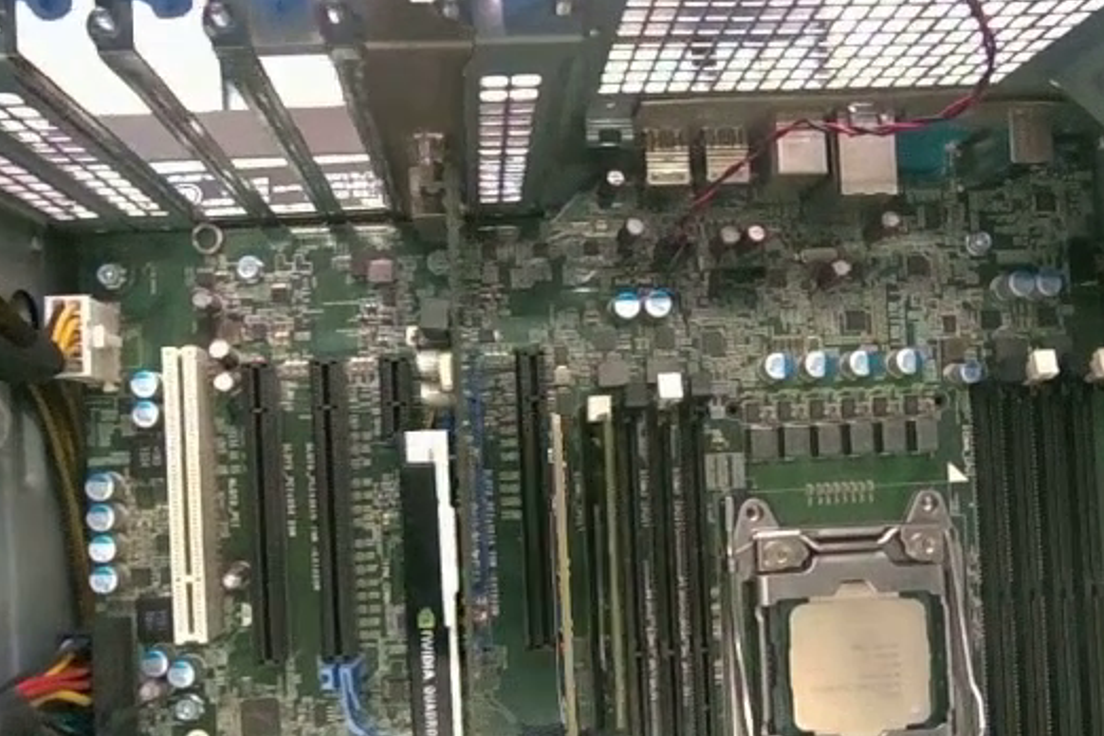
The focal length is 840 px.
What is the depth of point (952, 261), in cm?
26.5
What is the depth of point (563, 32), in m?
0.15
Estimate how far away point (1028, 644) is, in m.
0.26
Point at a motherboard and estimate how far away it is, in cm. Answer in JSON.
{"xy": [713, 493], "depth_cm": 26.0}
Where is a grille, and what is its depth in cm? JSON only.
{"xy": [718, 20], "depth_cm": 18.5}
